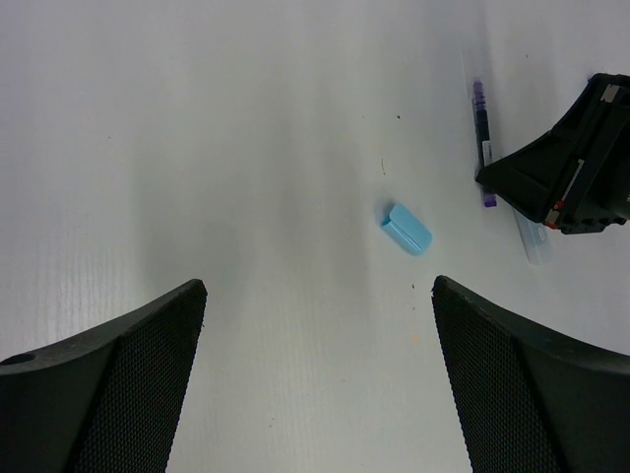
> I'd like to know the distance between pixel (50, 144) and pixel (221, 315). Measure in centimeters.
14.2cm
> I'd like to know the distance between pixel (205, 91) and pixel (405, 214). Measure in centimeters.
16.5cm
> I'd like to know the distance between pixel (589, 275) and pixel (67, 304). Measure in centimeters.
45.5cm
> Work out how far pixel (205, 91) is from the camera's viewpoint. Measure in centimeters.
25.4cm
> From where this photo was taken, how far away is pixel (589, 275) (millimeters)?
392mm
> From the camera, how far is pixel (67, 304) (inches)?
8.6in
